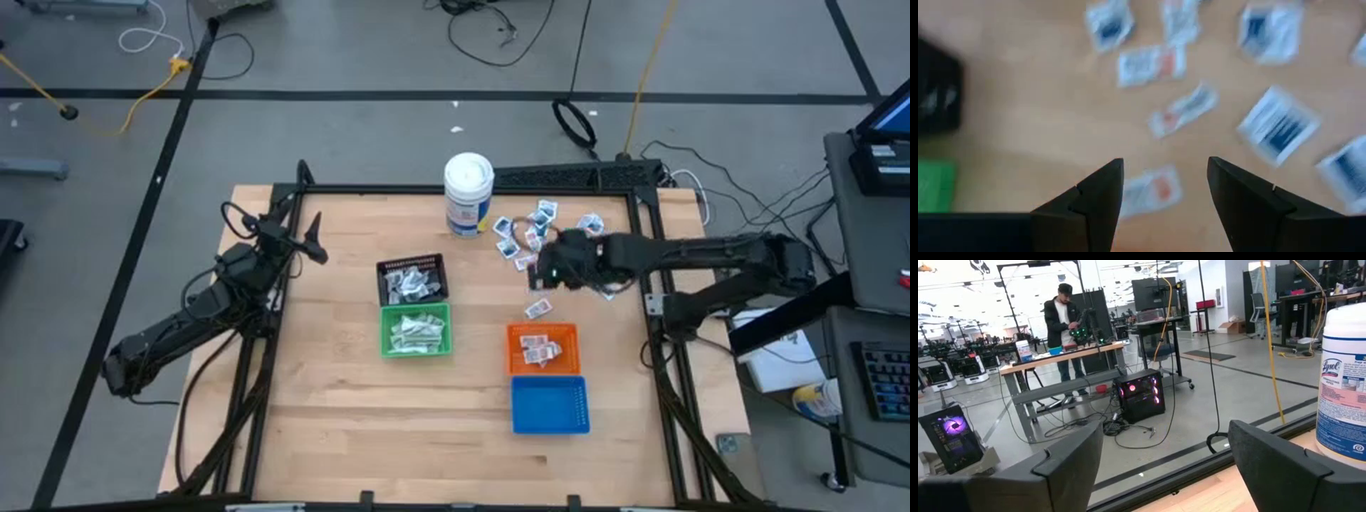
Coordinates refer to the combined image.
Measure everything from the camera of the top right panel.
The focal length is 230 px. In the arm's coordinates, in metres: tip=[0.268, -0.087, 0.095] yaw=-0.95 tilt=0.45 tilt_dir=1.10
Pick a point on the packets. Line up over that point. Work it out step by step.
Packets: at (1278, 126)
Going straight down, the gripper lands at: (1178, 150)
Error right in the image ≈ 0.085 m
Error up in the image ≈ 0.021 m
Image right, in the arm's axes = (cos(yaw), sin(yaw)) = (cos(-0.95), sin(-0.95)) = (0.582, -0.813)
Image up, in the arm's axes = (-sin(yaw), cos(yaw)) = (0.813, 0.582)
Move = error right × image right + error up × image up = 0.085 × (0.582, -0.813) + 0.021 × (0.813, 0.582) = (0.067, -0.057) m
Target = tip + move = (0.268, -0.087) + (0.067, -0.057) = (0.335, -0.144) m
Distance to move = √(0.067² + (-0.057)²) = 0.088 m
Lined up already (within 0.02 m)? 0.088 ≥ 0.02, so no
